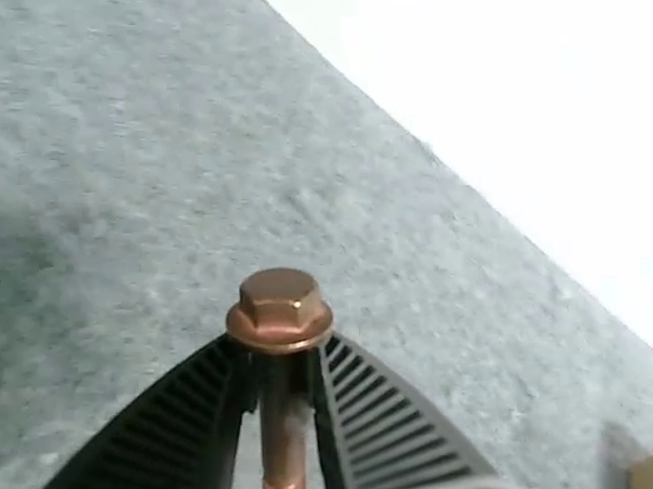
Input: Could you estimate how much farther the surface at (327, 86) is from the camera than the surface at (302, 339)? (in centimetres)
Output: 36.1
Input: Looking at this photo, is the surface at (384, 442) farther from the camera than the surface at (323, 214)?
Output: no
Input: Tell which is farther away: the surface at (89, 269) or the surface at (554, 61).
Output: surface at (554, 61)
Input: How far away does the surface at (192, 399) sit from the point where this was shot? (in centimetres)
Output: 10.0
